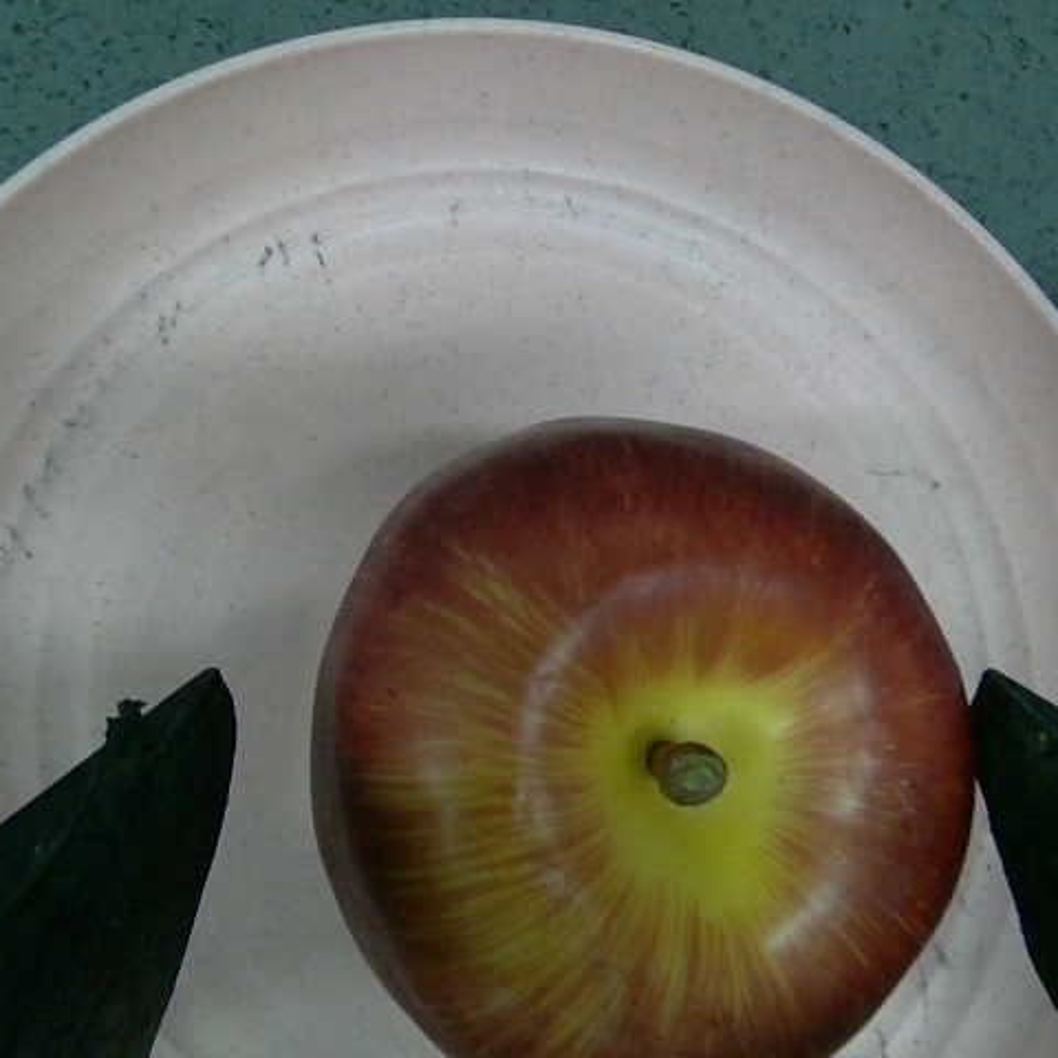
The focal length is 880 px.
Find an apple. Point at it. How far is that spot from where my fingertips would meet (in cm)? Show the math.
Where the fingertips would meet: at (598, 701), depth ≈ 10.2 cm
Apple: at (640, 737), depth ≈ 8.3 cm
Ahead = object depth - fingertip depth = 8.3 - 10.2 = -1.9 cm
Right of the fingertips ≈ 0.2 cm
Down from the fingertips ≈ 0.0 cm
Total distance = √(ahead² + right² + down²) = √((-1.9)² + 0.2² + 0.0²) = 1.9 cm
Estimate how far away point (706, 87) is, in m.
0.156
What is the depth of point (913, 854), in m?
0.085
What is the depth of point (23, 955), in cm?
6.3
